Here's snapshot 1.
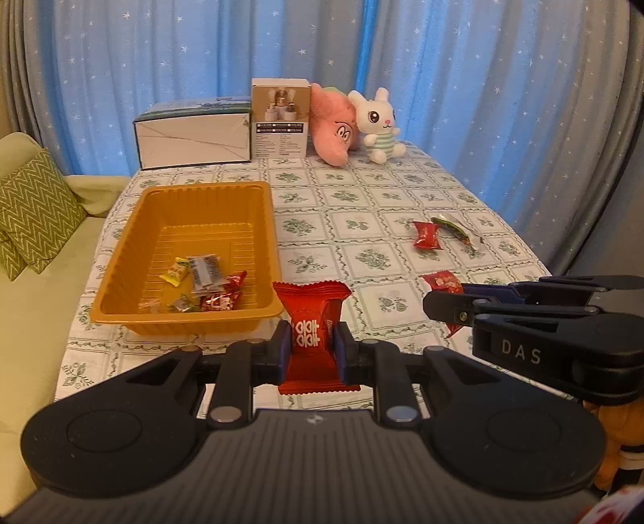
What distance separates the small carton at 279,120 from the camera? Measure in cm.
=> It's roughly 64.8 cm from the lens.
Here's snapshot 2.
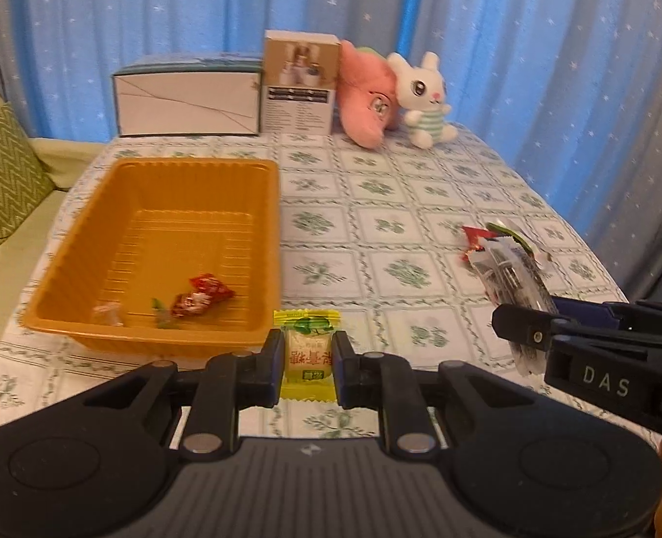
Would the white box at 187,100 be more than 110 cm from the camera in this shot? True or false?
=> false
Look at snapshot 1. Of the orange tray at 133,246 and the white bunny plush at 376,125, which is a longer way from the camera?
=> The white bunny plush lies farther out.
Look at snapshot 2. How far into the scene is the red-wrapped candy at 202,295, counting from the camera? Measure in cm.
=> About 31.6 cm from the camera.
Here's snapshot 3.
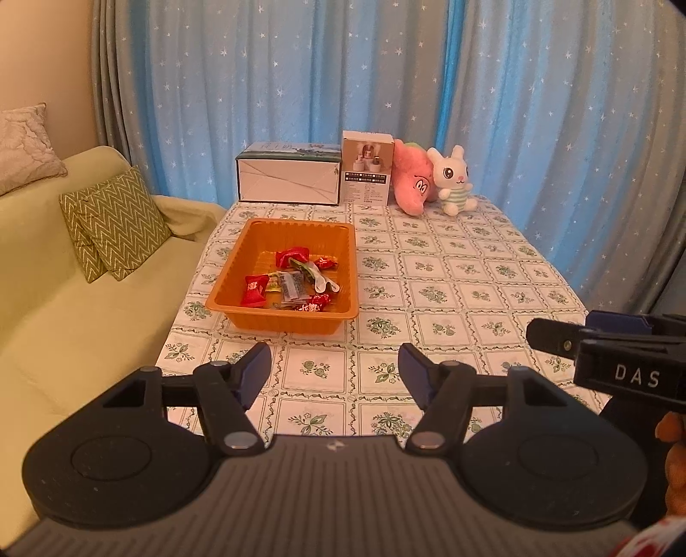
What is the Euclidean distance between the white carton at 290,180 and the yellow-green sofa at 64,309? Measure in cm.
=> Roughly 98.0 cm.
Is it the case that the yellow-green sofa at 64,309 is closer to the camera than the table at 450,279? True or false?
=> false
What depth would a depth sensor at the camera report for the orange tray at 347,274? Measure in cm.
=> Close to 51.2 cm.
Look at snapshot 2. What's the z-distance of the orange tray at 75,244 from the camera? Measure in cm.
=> Roughly 29.2 cm from the viewpoint.
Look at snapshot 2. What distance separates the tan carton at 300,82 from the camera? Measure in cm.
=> Depth: 59.5 cm.
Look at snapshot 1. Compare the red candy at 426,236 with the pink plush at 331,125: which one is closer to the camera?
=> Looks like the red candy.
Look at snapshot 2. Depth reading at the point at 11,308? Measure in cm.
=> The depth is 63.5 cm.
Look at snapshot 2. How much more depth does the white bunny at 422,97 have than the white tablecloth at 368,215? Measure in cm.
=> Depth difference is 12.6 cm.
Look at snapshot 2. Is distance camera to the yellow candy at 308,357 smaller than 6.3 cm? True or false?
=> false
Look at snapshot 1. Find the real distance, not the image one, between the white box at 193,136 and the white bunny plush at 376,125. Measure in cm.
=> Straight line: 43.3 cm.
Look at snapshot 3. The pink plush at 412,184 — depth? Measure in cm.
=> Approximately 83.4 cm.
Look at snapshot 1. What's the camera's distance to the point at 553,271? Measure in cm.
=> 116.3 cm, roughly.
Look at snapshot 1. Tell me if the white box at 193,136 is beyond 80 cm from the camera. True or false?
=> false
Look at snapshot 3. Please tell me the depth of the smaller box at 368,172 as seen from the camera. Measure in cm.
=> Approximately 82.1 cm.
